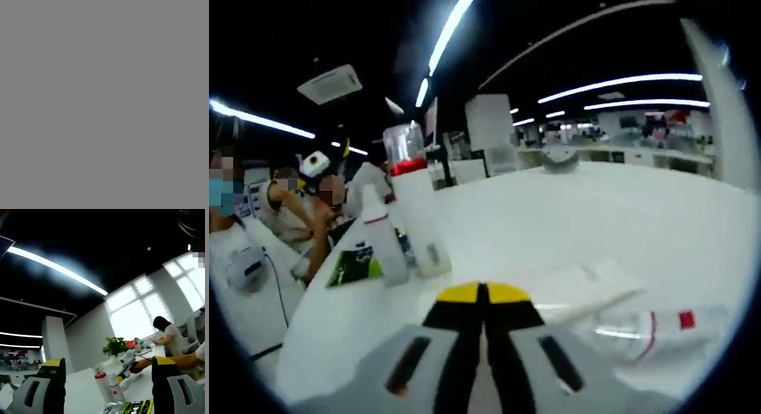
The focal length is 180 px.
Is the surface at <594, 307> more remote from the camera than the tall bottle located at <416, 221>?
A: No
B: Yes
A

How far from the small bottle located at <382, 241> is the surface at <457, 169>?
A: 134.9 centimeters
B: 200.7 centimeters
B

For this image, is the camera closer to the small bottle located at <382, 241> or not, when compared with the surface at <470, 57>?
A: Yes
B: No
A

Range to the surface at <608, 318>?
A: 6.4 centimeters
B: 9.4 centimeters
B

depth from camera for the surface at <404, 261>
A: 4.1 centimeters
B: 1.9 centimeters
C: 8.7 centimeters
D: 18.6 centimeters
D

